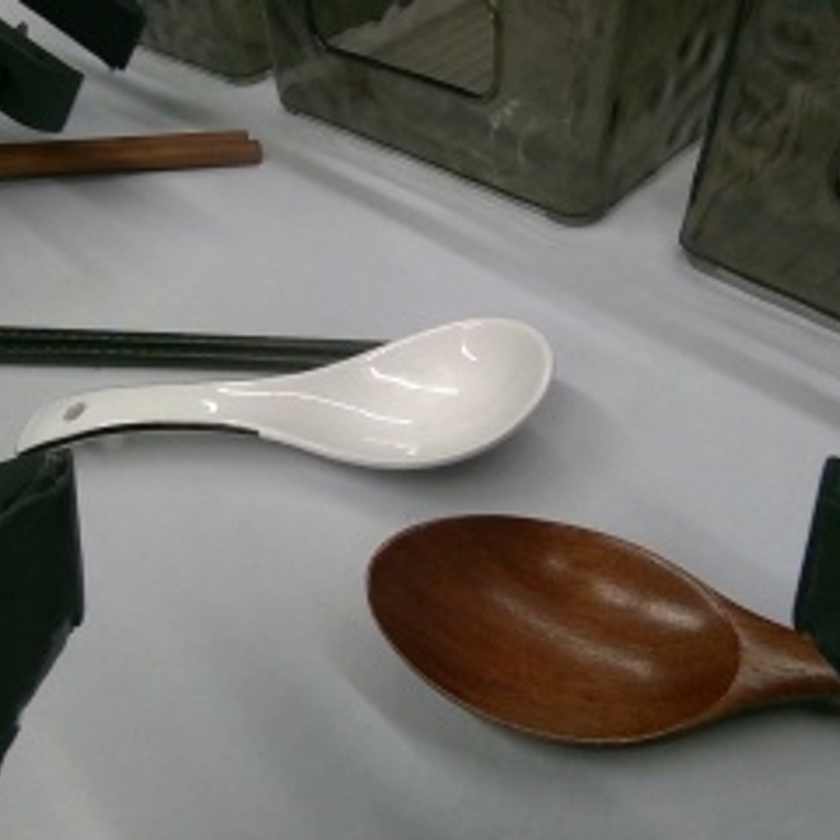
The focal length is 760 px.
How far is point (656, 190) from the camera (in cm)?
23.7
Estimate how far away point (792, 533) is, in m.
0.153
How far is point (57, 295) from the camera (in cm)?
24.0
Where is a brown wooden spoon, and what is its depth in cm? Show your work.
Pixel: (558, 628)
Endpoints: (592, 744), (625, 540)
Size in the image = √((625 − 592)² + (744 − 540)²) = 207 px
Real size ≈ 3.7 cm
Distance from the camera = focal length × real size ÷ size in the image = 760 × 3.7 ÷ 207 = 13.6 cm
